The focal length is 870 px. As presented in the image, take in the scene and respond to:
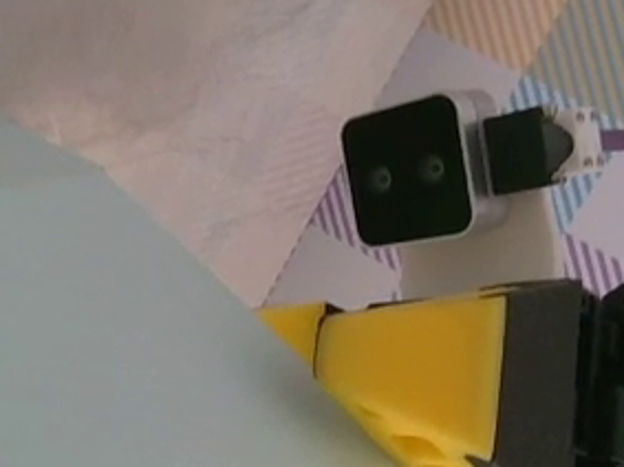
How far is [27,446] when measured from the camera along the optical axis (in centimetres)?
12.4

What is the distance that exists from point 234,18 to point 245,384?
0.20m

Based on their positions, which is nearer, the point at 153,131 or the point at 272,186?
the point at 153,131

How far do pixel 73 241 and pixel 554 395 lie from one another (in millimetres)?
112

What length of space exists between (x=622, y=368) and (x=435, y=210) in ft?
0.22

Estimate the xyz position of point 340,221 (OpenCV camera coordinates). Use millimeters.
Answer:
(21, -9, 732)

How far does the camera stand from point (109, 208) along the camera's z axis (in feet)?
0.71

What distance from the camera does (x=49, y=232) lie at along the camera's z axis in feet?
0.61

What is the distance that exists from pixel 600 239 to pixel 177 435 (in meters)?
0.59

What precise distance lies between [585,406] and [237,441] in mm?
99

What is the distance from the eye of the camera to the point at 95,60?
268 mm

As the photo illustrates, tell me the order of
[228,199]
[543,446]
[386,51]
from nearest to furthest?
1. [543,446]
2. [228,199]
3. [386,51]

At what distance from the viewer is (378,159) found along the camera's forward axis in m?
0.27

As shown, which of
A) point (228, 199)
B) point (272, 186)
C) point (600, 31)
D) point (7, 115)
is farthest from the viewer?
point (600, 31)

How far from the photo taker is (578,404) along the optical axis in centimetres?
21.9

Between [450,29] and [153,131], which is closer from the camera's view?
[153,131]

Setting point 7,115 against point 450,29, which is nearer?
point 7,115

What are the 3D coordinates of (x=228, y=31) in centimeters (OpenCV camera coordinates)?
(-3.4, -7.8, 35.1)

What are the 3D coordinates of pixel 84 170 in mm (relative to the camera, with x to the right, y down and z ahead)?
(-61, -17, 230)

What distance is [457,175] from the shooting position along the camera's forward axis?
10.09 inches

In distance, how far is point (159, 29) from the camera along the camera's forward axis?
0.30m

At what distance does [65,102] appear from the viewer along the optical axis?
263 mm

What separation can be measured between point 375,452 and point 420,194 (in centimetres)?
8.9
